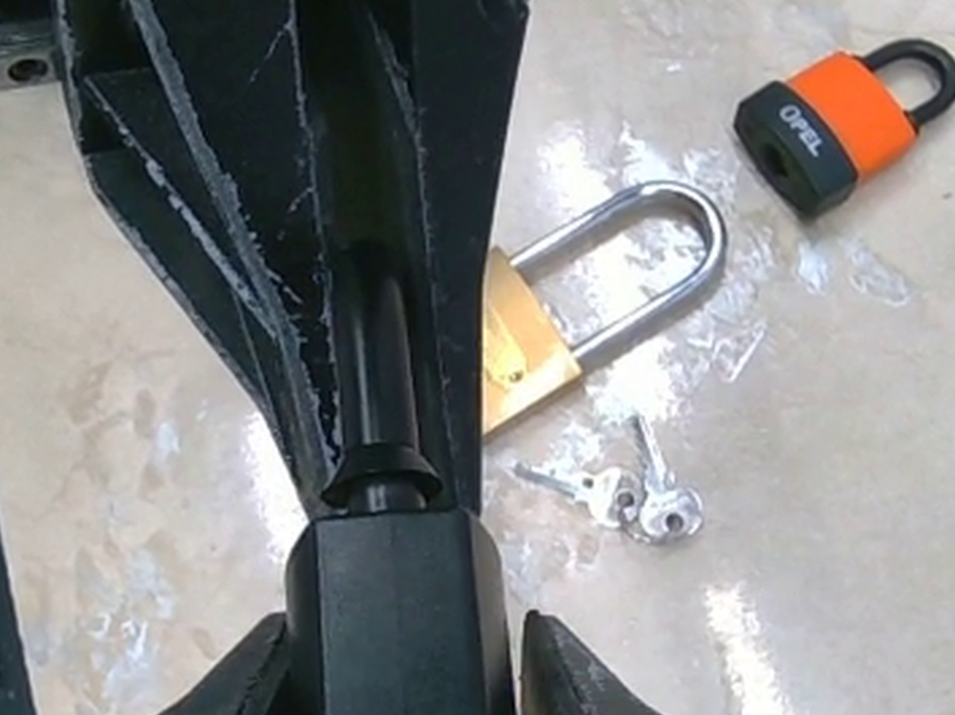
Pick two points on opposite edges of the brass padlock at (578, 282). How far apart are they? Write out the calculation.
Real size ≈ 5.1 cm
Edge pixels: (550, 235), (622, 355)
Apparent size = √((622 − 550)² + (355 − 235)²) = 140 px
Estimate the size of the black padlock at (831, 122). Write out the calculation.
Real size ≈ 7.5 cm
Edge pixels: (763, 172), (936, 47)
Apparent size = √((936 − 763)² + (172 − 47)²) = 213 px
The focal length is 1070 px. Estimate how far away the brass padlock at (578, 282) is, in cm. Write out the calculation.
Distance = focal length × real size / apparent size = 1070 × 5.1 / 140 = 39.0 cm
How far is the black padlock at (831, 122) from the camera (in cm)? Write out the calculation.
Distance = focal length × real size / apparent size = 1070 × 7.5 / 213 = 37.7 cm
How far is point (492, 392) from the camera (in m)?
0.360
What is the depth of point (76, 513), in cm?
39.5
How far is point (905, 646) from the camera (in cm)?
33.2
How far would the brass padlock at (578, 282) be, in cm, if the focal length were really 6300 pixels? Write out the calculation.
Distance = focal length × real size / apparent size = 6300 × 5.1 / 140 = 229.5 cm
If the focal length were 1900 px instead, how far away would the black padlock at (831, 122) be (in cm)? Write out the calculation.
Distance = focal length × real size / apparent size = 1900 × 7.5 / 213 = 66.9 cm
